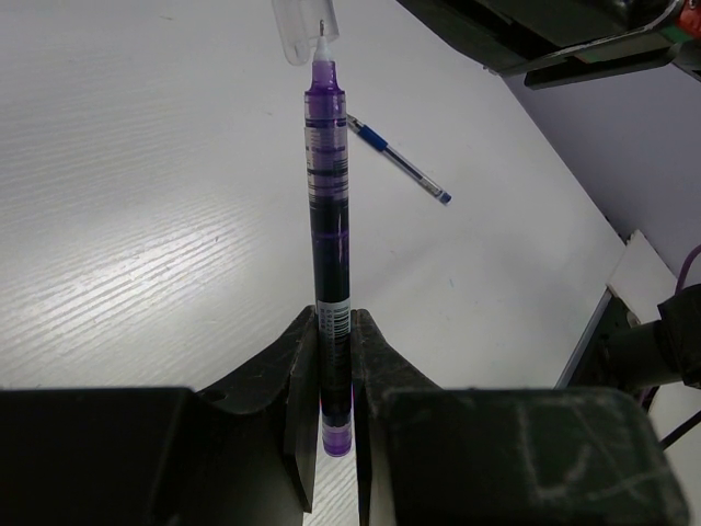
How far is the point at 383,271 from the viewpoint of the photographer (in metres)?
0.347

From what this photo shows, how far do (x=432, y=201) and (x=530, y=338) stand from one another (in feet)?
0.536

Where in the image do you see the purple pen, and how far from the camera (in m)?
(330, 219), 0.103 m

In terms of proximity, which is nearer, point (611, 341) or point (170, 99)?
point (170, 99)

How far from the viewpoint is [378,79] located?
1.494 feet

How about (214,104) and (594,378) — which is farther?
(594,378)

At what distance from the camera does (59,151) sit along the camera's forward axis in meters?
0.250

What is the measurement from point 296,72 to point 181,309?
25.0cm

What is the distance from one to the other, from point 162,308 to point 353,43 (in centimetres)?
35.7

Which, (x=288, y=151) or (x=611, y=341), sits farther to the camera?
(x=611, y=341)

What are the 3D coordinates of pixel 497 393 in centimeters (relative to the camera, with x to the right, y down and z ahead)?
(1.1, 1.0, 3.4)

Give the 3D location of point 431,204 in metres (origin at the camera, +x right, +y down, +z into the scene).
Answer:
(0.075, -0.063, 0.415)

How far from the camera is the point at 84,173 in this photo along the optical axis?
25.3 cm

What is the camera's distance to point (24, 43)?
0.265m

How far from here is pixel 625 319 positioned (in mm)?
515

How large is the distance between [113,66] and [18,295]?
0.566 feet

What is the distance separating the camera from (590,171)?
66.4 centimetres

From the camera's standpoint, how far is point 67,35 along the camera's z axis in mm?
283
